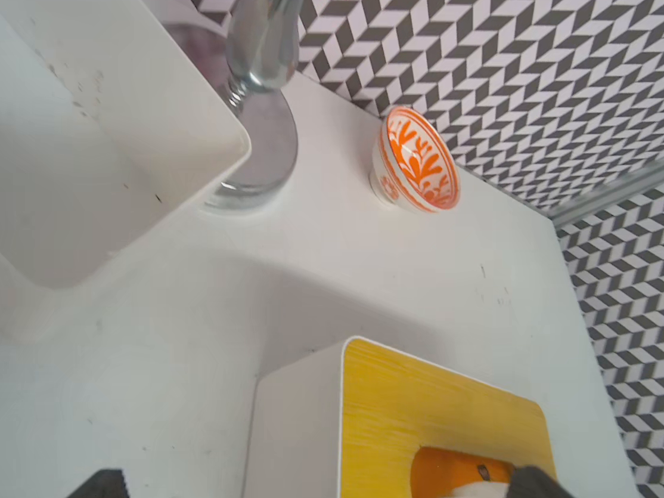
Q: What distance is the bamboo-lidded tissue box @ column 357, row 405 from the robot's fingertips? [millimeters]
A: About 122 millimetres.
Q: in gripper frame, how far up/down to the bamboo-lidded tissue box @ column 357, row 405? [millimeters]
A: Down by 74 millimetres.
